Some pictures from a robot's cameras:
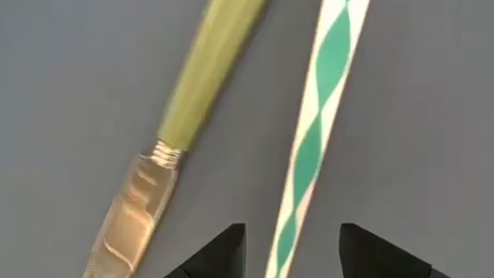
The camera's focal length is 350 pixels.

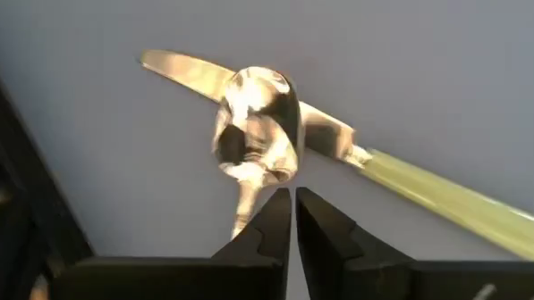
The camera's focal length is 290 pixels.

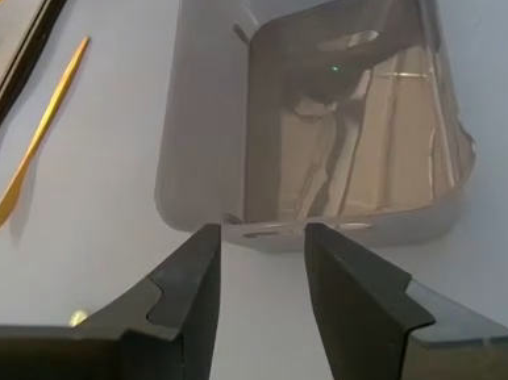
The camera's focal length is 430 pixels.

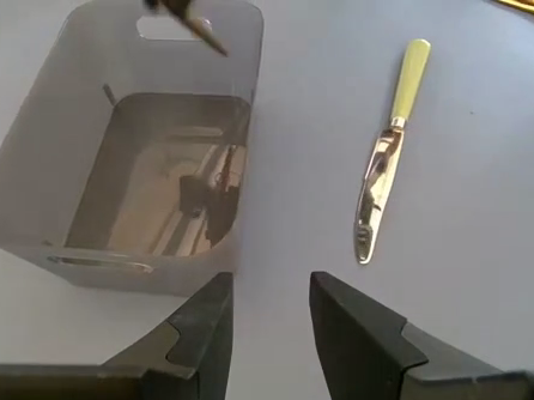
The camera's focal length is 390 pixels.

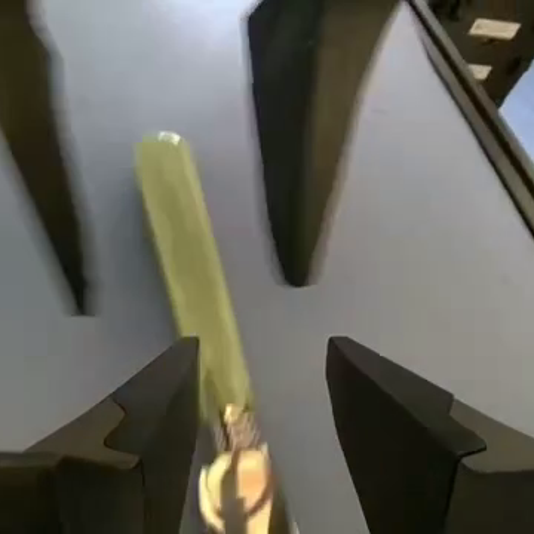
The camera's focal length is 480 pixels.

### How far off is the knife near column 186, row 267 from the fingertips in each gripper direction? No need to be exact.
2 cm left, 1 cm up, 3 cm forward

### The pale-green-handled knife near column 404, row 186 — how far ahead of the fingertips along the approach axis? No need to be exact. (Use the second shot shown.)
approximately 3 cm

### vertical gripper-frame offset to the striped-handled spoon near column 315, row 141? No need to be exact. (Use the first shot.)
2 cm up

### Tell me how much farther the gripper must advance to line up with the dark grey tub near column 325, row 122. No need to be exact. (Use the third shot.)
approximately 17 cm

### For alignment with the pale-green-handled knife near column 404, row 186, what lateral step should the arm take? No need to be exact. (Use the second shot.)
6 cm right

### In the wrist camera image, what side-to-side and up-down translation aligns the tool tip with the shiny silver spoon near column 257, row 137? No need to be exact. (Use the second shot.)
1 cm left, 2 cm up

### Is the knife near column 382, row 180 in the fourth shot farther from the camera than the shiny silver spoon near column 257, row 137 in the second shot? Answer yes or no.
yes

